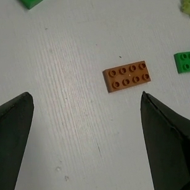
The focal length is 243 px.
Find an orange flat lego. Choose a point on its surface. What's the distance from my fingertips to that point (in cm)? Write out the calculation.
Where the fingertips would meet: at (86, 99), depth ≈ 14.9 cm
Orange flat lego: at (127, 75), depth ≈ 33.7 cm
Forward = object depth - fingertip depth = 33.7 - 14.9 = 18.8 cm
Right of the fingertips ≈ 4.9 cm
Down from the fingertips ≈ -1.2 cm
Total distance = sqrt(forward^2 + right^2 + down^2) = sqrt(18.8^2 + 4.9^2 + (-1.2)^2) = 19.5 cm
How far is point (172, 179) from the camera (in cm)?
9.0
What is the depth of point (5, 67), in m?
0.29
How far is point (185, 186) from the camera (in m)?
0.08
